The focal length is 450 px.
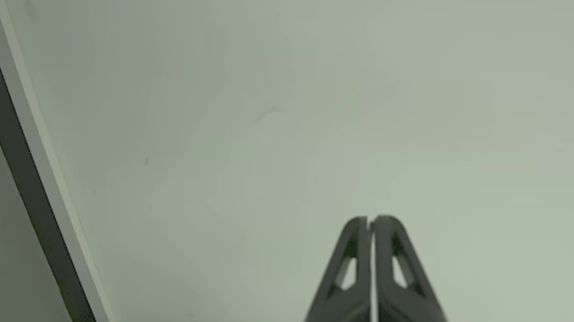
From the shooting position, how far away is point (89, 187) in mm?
683

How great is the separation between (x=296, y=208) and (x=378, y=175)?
127mm

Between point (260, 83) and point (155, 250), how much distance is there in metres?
0.32

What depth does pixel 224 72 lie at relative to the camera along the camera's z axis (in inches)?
22.79

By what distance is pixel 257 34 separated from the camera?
55.3 centimetres

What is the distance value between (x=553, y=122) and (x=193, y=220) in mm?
515

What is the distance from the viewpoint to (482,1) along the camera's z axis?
491mm

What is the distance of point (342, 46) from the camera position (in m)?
0.54

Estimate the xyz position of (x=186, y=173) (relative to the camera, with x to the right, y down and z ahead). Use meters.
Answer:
(-0.136, 0.018, 0.647)

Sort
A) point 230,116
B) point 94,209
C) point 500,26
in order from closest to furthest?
point 500,26
point 230,116
point 94,209

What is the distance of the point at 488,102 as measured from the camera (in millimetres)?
533

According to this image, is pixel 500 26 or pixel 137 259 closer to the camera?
pixel 500 26

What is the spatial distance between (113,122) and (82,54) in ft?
0.29

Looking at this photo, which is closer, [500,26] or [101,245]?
[500,26]

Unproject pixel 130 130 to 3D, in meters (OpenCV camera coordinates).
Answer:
(-0.203, -0.039, 0.634)

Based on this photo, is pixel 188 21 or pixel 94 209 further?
pixel 94 209

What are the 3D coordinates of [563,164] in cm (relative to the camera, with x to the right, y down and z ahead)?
(36.6, 0.2, 54.5)

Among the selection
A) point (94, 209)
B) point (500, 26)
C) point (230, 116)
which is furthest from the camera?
point (94, 209)

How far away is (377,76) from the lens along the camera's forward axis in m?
0.55

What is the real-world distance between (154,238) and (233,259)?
12.1 centimetres

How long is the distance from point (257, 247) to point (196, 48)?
0.29m

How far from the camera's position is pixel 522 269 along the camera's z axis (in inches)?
24.31

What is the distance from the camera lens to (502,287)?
637 millimetres
